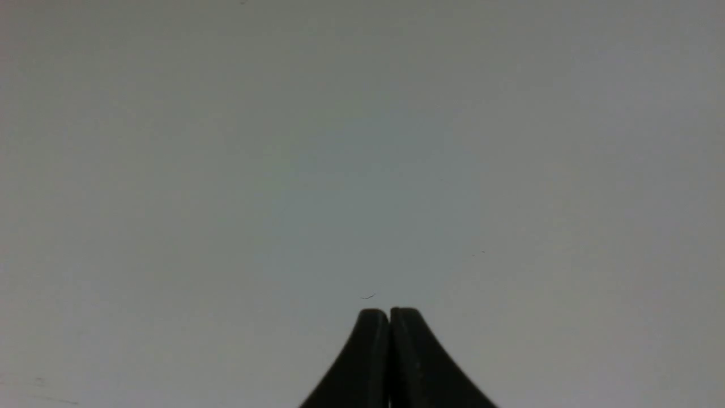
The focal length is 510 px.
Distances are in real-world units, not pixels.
how far between the point at (702, 158) and the point at (294, 387) It comes to 31 cm.
Give the depth of the point at (459, 197) relative to the camera. The camera is 35 cm from the point at (459, 197).
Could you check if the point at (506, 59) is closer to the camera than 20 cm? Answer yes or no. no
Camera-to-point at (207, 161) range? About 36 cm.
Find the depth of the point at (372, 234). Maybe 35 cm.
Camera-to-point at (294, 387) range? It's 34 cm away.
